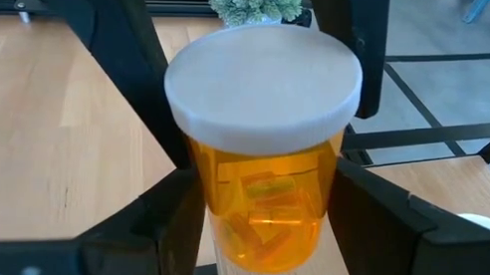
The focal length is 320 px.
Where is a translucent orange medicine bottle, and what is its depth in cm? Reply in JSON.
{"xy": [263, 81], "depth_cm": 8.1}
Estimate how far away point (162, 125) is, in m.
0.091
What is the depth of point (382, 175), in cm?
20.3
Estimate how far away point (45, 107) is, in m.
0.389
